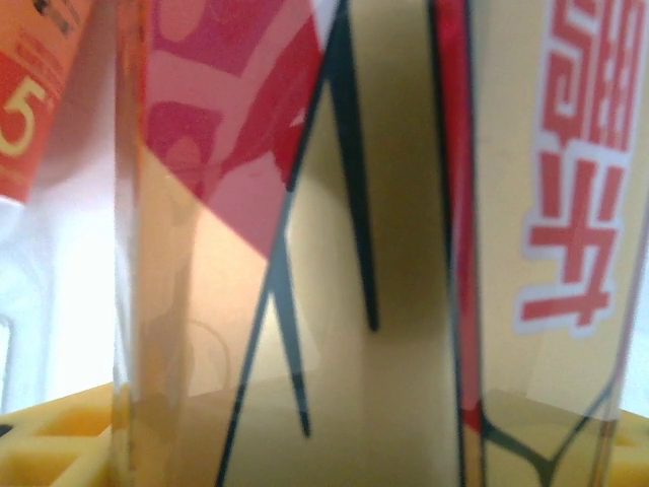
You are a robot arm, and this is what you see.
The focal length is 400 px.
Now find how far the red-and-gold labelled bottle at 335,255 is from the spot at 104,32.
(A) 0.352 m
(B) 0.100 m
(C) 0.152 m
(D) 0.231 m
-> B
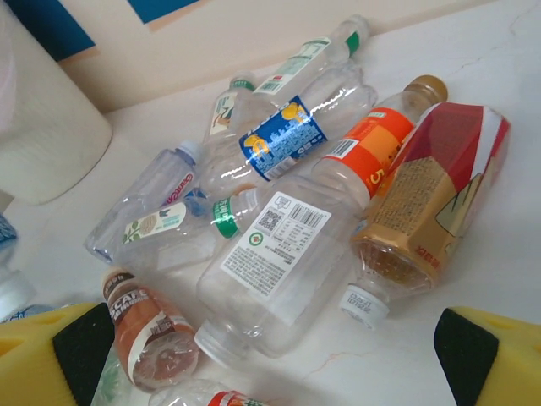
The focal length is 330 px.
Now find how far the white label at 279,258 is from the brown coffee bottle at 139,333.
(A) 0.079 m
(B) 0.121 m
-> B
